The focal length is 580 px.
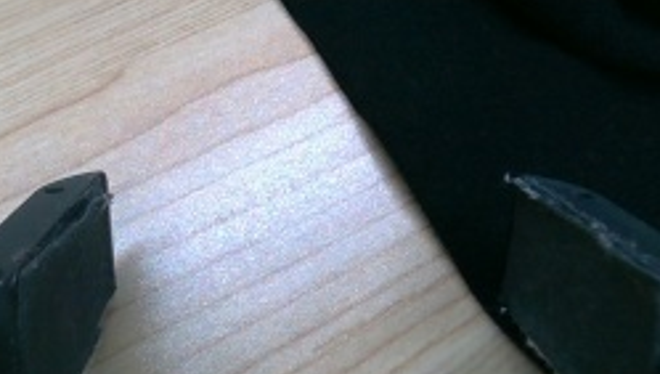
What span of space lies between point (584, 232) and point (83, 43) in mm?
108

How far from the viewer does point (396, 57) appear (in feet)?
0.412

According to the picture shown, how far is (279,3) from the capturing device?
139 millimetres

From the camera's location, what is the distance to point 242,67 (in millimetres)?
128

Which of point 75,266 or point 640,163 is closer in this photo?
point 75,266

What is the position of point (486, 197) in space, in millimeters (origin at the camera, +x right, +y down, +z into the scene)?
(26, 2, 104)

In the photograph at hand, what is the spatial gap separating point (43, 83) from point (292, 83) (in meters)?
0.055

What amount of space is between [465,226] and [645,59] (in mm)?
55

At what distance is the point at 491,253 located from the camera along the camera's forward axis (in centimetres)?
10.3

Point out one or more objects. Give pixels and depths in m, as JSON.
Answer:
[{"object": "sock", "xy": [592, 30], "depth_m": 0.127}]

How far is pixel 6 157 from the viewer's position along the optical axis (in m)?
0.110

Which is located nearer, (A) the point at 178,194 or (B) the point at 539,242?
(B) the point at 539,242

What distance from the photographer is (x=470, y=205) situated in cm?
10.3

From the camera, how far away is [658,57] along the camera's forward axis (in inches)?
4.87

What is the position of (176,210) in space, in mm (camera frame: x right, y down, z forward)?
(-30, 5, 109)

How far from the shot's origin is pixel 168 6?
0.440ft

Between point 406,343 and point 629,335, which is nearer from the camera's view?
point 629,335

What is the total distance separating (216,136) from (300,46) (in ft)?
0.102
